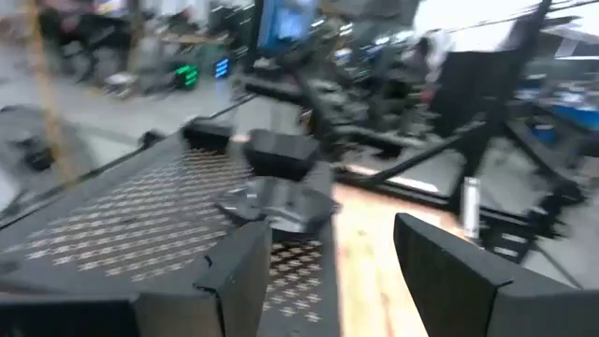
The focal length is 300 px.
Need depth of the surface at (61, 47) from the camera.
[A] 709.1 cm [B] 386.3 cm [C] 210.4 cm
B

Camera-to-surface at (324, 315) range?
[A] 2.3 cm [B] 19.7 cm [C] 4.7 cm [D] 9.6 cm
B

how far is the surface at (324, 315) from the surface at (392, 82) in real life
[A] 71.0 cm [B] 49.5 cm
B

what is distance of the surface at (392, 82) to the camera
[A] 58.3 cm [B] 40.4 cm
A

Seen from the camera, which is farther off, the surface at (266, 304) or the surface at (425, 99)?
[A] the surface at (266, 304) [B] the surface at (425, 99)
B

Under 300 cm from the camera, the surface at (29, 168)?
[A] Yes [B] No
A

